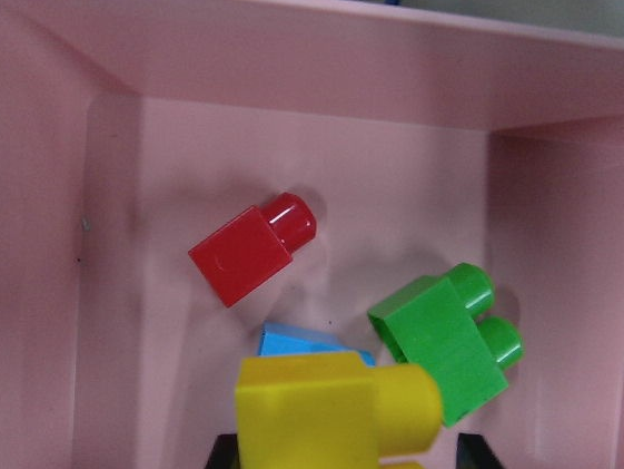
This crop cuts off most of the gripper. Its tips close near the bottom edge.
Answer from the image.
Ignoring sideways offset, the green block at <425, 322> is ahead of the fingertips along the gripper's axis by 9.2 centimetres.
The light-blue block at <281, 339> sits 24.4 centimetres from the camera.
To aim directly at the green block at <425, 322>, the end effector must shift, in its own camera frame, up.
